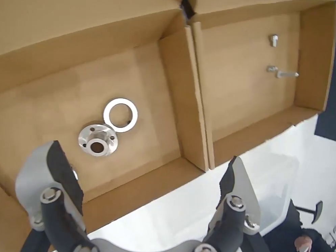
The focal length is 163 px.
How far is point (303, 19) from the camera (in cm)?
29.1
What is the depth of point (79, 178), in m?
0.263
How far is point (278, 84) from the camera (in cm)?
33.9
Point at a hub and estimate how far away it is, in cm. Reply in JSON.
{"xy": [98, 139], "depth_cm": 21.9}
